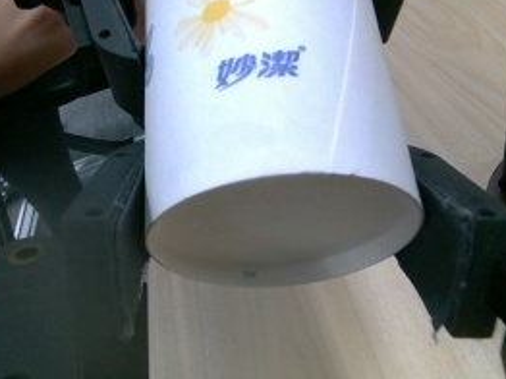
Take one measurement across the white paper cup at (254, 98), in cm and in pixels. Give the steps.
Physical span ≈ 4.2 cm
Edge pixels: (147, 102), (392, 95)
Span in pixels = √((392 − 147)² + (102 − 95)²) = 245 px
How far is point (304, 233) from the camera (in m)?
0.074
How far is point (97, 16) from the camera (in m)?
0.104
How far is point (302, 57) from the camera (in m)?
0.064
